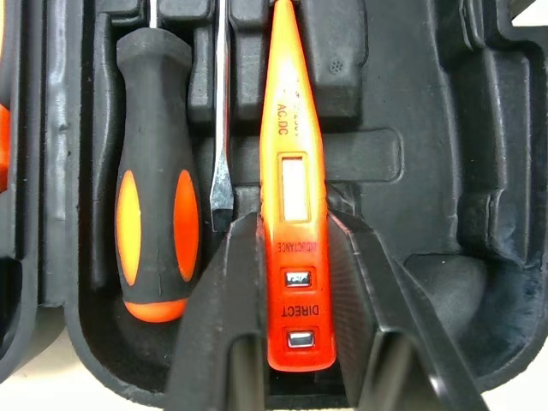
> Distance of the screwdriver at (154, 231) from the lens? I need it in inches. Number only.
3.9
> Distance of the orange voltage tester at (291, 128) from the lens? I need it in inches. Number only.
3.8
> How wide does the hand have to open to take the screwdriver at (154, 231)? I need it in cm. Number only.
2.3
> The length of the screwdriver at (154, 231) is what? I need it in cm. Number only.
8.9
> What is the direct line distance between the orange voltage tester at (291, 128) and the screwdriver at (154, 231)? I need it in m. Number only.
0.050
